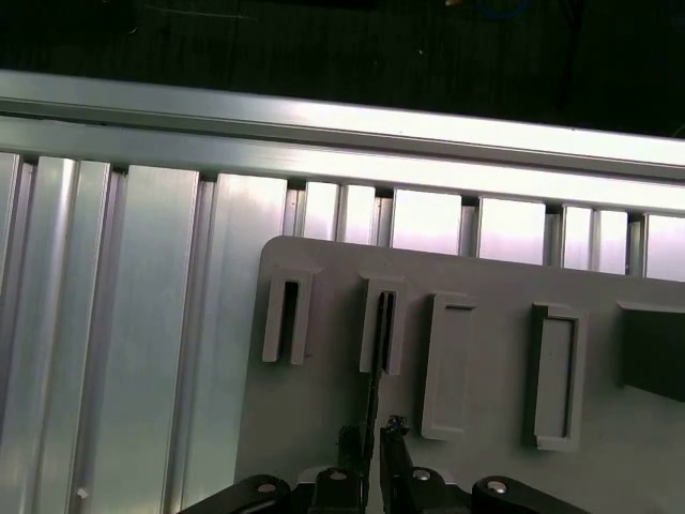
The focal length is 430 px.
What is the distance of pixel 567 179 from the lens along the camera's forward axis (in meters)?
0.195

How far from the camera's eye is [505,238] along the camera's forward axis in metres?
0.192

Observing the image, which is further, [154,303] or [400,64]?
[400,64]

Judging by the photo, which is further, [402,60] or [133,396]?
[402,60]

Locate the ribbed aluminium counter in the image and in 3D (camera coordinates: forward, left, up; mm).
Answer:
[139,321], at (183, 87, -26)

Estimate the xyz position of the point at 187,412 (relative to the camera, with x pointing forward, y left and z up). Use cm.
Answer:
(18.2, 6.6, -6.5)

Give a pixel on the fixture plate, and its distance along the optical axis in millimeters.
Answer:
(332,268), 181 millimeters

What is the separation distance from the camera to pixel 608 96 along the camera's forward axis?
3.413 ft

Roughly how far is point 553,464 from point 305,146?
17.7cm

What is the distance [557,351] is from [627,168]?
95 mm

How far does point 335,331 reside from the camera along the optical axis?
180mm

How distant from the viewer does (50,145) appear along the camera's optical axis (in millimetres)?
184

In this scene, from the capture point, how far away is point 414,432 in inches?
7.04

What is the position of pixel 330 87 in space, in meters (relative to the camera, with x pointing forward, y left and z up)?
(0.992, 0.026, 0.412)

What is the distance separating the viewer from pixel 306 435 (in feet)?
0.583

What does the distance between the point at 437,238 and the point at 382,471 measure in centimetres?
9.9

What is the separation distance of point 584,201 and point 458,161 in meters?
0.062

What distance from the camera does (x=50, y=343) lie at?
181 mm

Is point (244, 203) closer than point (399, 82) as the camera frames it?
Yes
